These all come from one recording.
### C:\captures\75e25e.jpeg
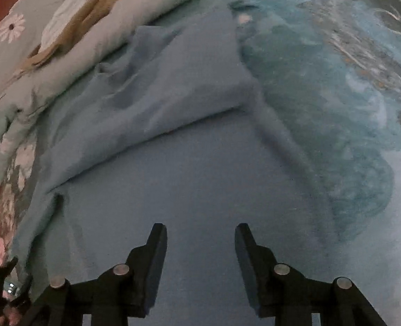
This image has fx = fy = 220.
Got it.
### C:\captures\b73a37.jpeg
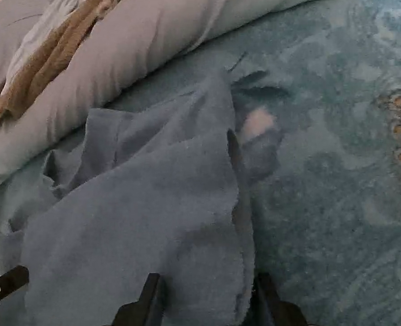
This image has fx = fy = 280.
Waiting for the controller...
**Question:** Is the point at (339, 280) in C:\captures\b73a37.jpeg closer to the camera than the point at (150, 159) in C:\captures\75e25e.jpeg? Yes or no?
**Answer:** yes

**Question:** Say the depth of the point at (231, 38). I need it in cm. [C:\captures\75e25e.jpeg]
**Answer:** about 18.1cm

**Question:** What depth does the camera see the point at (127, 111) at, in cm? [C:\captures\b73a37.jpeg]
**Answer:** about 22.0cm

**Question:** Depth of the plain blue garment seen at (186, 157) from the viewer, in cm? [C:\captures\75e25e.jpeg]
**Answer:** about 17.5cm

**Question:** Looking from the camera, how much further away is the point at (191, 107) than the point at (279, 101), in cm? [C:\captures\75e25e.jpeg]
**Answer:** about 3.7cm

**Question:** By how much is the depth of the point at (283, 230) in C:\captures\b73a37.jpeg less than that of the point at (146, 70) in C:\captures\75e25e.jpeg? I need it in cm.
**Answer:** 11.8cm

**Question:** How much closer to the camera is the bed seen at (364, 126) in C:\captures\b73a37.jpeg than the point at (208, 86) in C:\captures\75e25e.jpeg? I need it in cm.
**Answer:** 7.2cm

